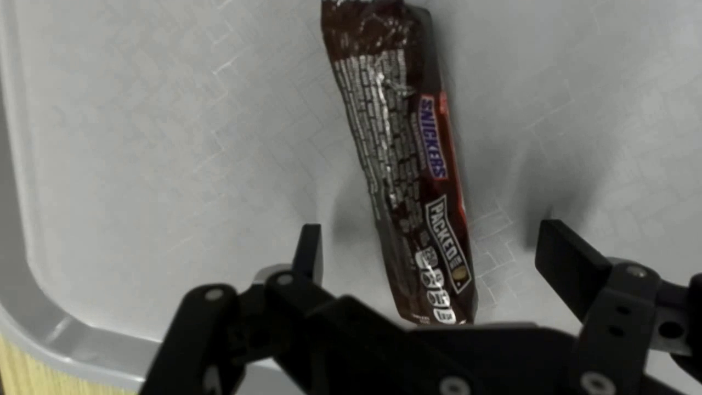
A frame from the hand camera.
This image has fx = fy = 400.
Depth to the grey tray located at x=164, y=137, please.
The grey tray located at x=164, y=137 sits about 16.7 cm away.

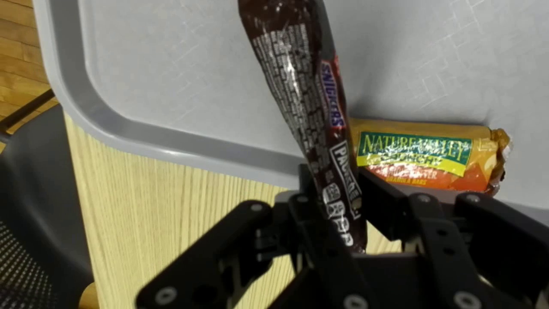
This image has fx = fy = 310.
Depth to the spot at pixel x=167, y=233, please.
The spot at pixel x=167, y=233 sits about 29.3 cm away.

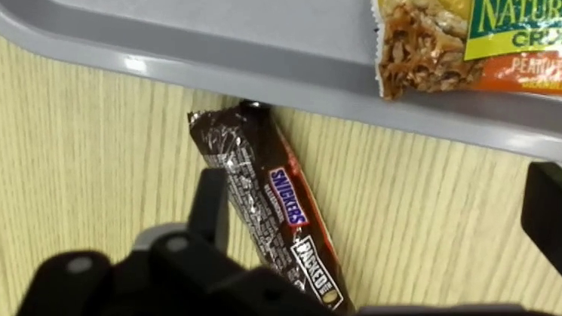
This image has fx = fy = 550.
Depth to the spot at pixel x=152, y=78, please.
The spot at pixel x=152, y=78 sits about 23.0 cm away.

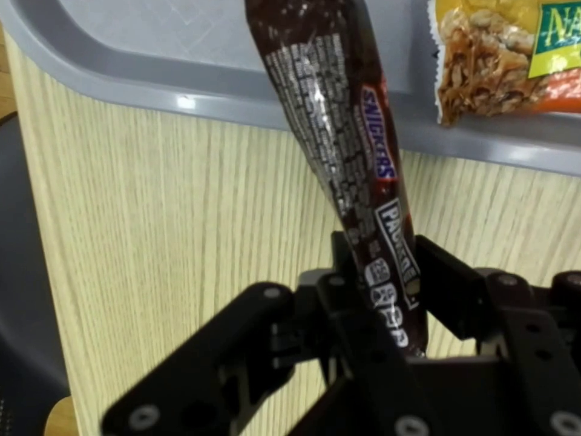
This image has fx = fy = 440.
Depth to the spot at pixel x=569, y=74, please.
The spot at pixel x=569, y=74 sits about 14.9 cm away.

